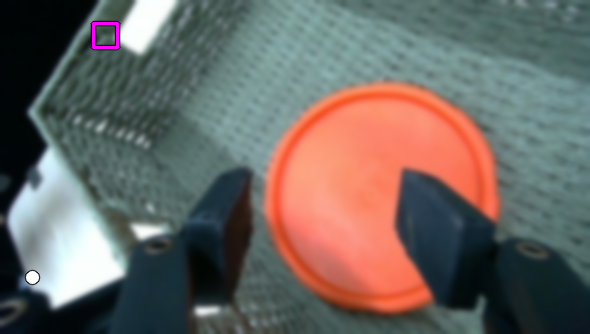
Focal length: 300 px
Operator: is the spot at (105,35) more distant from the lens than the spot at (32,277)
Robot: no
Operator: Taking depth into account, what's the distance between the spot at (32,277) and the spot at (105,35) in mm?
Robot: 359 millimetres
